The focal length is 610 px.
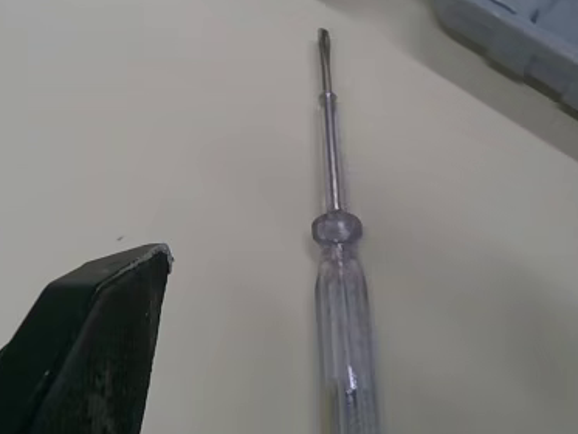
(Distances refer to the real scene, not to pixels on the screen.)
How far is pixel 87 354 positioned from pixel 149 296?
0.026 m

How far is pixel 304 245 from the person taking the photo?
0.164 metres

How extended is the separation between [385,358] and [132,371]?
0.272 feet

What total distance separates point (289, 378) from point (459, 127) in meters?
0.084

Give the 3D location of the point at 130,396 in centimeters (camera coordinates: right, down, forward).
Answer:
(-2.1, 2.4, 8.2)

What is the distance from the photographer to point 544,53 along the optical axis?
154 mm

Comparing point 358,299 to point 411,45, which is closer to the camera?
point 358,299

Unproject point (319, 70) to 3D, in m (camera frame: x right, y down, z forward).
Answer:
(0.010, -0.044, 0.182)

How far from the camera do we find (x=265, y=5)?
0.191m

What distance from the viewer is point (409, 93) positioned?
17.6 centimetres

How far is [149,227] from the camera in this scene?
0.168 metres

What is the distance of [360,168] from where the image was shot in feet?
0.559

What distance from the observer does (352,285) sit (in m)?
0.152

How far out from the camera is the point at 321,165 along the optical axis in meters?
0.172

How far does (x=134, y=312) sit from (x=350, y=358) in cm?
7.3

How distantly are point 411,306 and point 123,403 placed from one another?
0.094 m

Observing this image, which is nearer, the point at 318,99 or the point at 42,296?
the point at 42,296

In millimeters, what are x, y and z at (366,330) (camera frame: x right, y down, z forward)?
(19, 28, 150)

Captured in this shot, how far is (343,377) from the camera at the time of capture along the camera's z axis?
14.4 cm

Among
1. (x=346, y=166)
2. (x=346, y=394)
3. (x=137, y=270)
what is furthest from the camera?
(x=346, y=166)

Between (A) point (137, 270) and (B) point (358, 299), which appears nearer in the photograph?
(A) point (137, 270)

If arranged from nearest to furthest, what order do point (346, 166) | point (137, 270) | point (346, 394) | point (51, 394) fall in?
1. point (51, 394)
2. point (137, 270)
3. point (346, 394)
4. point (346, 166)
